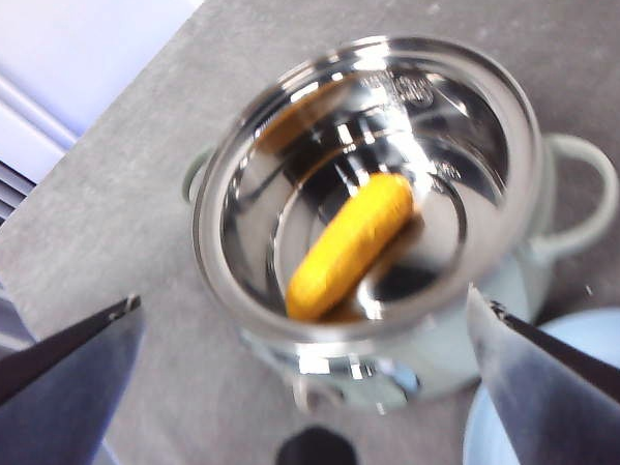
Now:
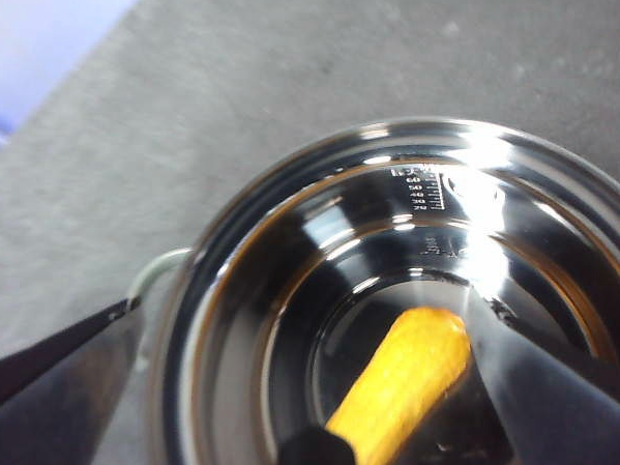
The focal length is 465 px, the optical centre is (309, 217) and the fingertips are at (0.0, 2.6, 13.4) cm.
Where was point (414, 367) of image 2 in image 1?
[369, 204]
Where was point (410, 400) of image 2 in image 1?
[365, 224]
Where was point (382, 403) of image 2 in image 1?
[347, 227]
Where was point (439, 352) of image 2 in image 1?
[386, 194]
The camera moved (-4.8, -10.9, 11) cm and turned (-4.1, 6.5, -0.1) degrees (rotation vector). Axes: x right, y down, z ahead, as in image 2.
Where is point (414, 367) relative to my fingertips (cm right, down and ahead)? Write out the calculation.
Same point in image 1: (369, 204)
Lens distortion: small
Without the rotation = (369, 204) rotated by (4.1, -6.5, 0.1) degrees = (316, 171)
Shift in y = 171 − 367 = -196 px
Pixels from centre = 171 − 217 = -46 px
Depth = (focal length × move down − pixels from centre × move ahead) / shift = (465 × (-10.9) − (-46) × 11) / (-196) = (-5068.5 − (-506)) / (-196) = -4562.5 / (-196) = 23.3 cm
Right of the camera = (x − centre x) × depth / focal length = (414 − 309) × 23.3 / 465 = 5.3 cm
Down from the camera = (y − centre y) × depth / focal length = (367 − 217) × 23.3 / 465 = 7.5 cm
From the fingertips = (right, down, depth) − fingertips = (5.3, 7.5, 23.3) − (0.0, 2.6, 13.4) = (5.3, 4.9, 9.9) cm
Between the fingers? no
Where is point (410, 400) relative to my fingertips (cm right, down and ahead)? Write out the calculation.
Same point in image 1: (365, 224)
Lens distortion: small
Without the rotation = (365, 224) rotated by (4.1, -6.5, 0.1) degrees = (312, 191)
Shift in y = 191 − 400 = -209 px
Pixels from centre = 191 − 217 = -26 px
Depth = (focal length × move down − pixels from centre × move ahead) / shift = (465 × (-10.9) − (-26) × 11) / (-209) = (-5068.5 − (-286)) / (-209) = -4782.5 / (-209) = 22.9 cm
Right of the camera = (x − centre x) × depth / focal length = (410 − 309) × 22.9 / 465 = 5.0 cm
Down from the camera = (y − centre y) × depth / focal length = (400 − 217) × 22.9 / 465 = 9.0 cm
From the fingertips = (right, down, depth) − fingertips = (5.0, 9.0, 22.9) − (0.0, 2.6, 13.4) = (5.0, 6.4, 9.5) cm
Between the fingers? no
